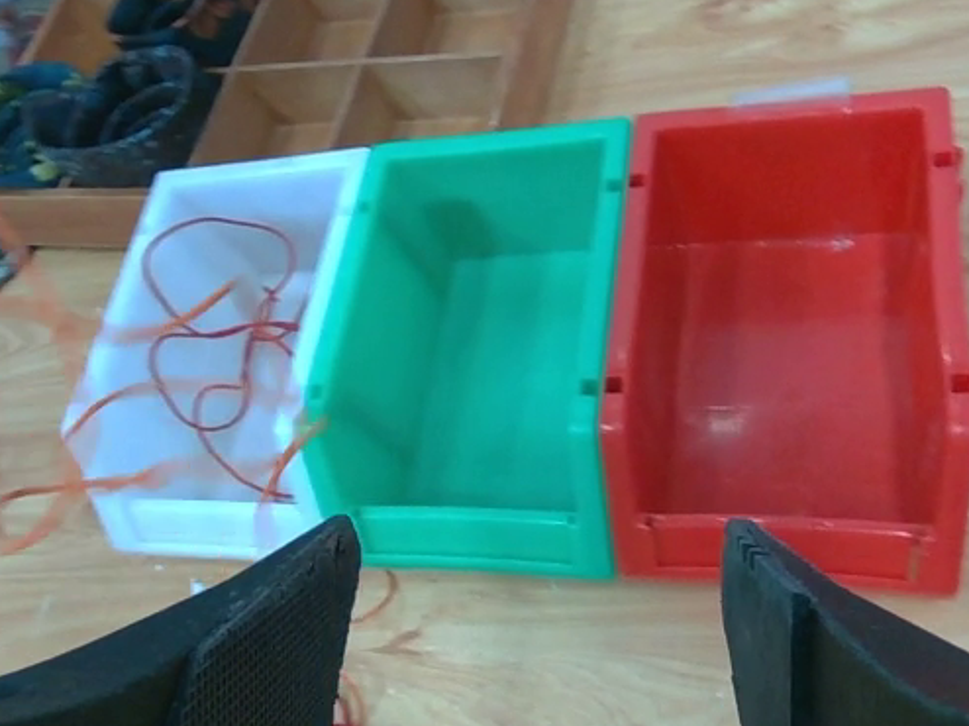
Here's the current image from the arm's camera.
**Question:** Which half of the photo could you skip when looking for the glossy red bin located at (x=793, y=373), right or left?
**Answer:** left

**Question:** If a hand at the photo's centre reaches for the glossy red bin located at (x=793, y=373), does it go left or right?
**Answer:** right

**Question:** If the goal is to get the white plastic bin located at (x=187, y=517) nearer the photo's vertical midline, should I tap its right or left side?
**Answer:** left

